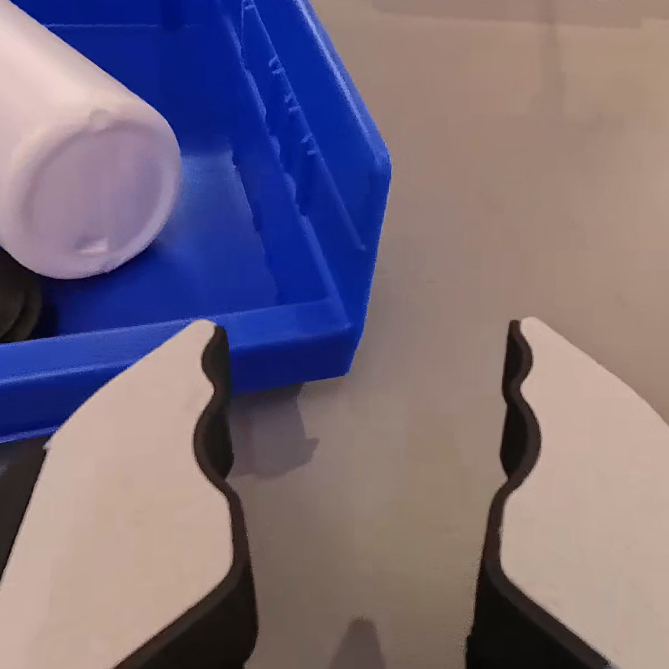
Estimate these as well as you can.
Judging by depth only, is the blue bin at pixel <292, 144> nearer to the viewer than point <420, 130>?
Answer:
yes
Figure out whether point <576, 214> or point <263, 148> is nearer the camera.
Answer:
point <263, 148>
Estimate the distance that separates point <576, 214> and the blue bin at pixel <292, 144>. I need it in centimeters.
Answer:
17.5 centimeters
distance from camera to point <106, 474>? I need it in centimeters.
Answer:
8.6 centimeters
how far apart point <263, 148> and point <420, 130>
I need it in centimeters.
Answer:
13.0 centimeters
